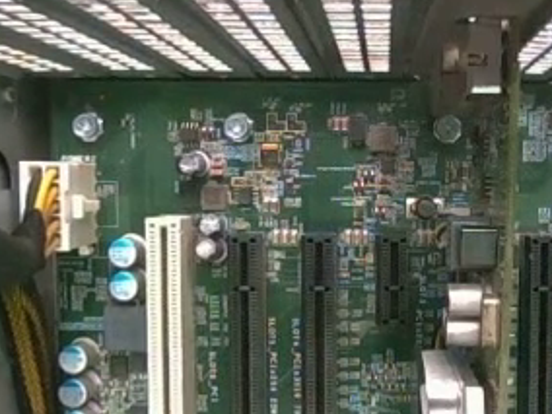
**Question:** Give me the depth of the surface at column 168, row 140. Reply in plain English.
**Answer:** 22.5 cm or so.

**Question:** What's the range from the camera to the motherboard @ column 337, row 144? Reply in plain English.
**Answer:** 21.8 cm or so.

**Question:** What's the distance to the surface at column 191, row 286 from the camera position? Reply in plain English.
**Answer:** 21.8 cm or so.

**Question:** Please verify whether the lens is less than 10 cm from the surface at column 28, row 292. (yes/no)
**Answer:** No

**Question:** Could you estimate how far the surface at column 2, row 162 is from the camera? Reply in plain English.
**Answer:** 21.8 cm, roughly.

